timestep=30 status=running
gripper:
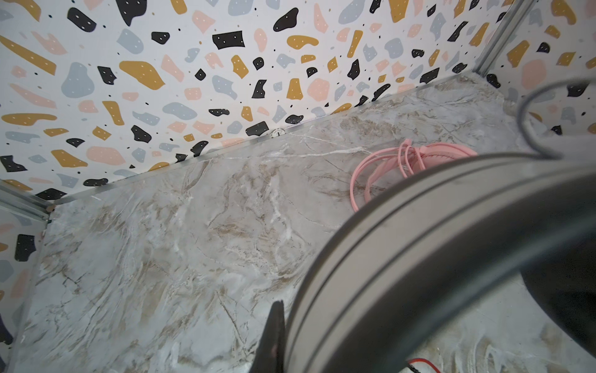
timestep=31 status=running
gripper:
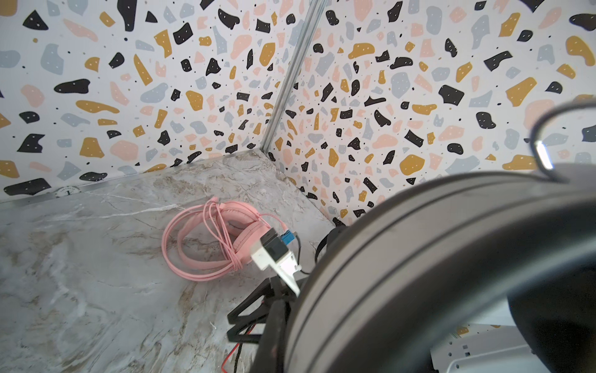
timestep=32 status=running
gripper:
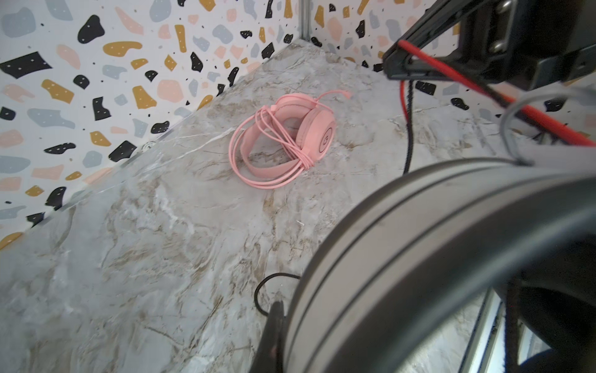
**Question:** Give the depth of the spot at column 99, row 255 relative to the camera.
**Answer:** 387 mm

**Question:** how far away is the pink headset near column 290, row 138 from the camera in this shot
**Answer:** 415 mm

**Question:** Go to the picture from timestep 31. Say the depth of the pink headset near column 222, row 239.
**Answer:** 468 mm

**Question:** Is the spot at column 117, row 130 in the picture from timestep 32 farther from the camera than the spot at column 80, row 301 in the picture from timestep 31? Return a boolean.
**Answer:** True

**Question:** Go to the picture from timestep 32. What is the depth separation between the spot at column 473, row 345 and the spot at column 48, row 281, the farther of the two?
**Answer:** 58 mm

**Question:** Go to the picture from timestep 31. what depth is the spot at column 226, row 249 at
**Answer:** 458 mm

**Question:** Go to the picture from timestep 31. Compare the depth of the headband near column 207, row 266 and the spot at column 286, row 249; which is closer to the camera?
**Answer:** The spot at column 286, row 249

